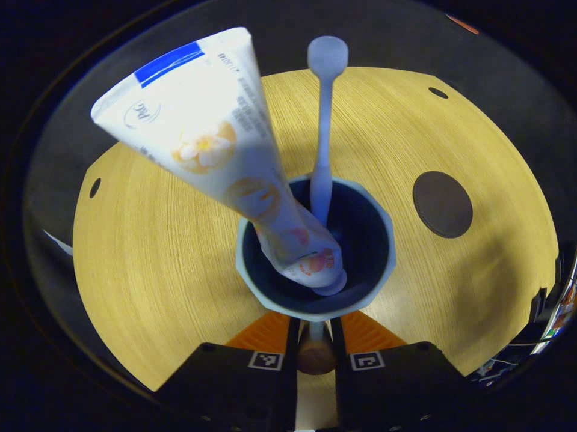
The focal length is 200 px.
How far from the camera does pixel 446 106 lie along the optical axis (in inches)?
9.64

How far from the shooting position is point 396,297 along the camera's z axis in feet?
0.512

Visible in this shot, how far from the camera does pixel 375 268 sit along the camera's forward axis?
0.287ft

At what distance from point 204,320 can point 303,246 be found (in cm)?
17.6

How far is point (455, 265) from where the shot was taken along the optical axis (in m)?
0.155

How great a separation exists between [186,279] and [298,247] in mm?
171

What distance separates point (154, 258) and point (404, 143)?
1.231ft

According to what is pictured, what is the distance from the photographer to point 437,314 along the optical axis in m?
0.139

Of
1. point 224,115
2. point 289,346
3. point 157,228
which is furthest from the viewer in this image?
point 157,228

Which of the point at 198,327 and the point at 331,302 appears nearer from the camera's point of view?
the point at 331,302

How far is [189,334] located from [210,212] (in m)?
0.169

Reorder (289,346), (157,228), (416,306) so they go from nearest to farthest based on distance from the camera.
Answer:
(289,346) → (416,306) → (157,228)

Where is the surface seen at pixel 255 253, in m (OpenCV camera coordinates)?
(-0.017, 0.021, 0.094)

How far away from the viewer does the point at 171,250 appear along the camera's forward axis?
19.5 centimetres

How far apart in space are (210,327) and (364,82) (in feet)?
1.658

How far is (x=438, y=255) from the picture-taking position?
163mm

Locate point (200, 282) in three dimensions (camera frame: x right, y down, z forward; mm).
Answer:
(-95, 77, 178)

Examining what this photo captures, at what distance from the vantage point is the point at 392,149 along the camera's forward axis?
217 millimetres

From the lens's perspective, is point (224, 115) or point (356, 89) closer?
point (224, 115)

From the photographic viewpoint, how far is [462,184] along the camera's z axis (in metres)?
0.189

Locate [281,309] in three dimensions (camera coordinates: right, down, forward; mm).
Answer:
(-4, 46, 75)

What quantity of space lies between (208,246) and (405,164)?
262mm

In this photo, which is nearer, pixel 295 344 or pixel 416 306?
pixel 295 344
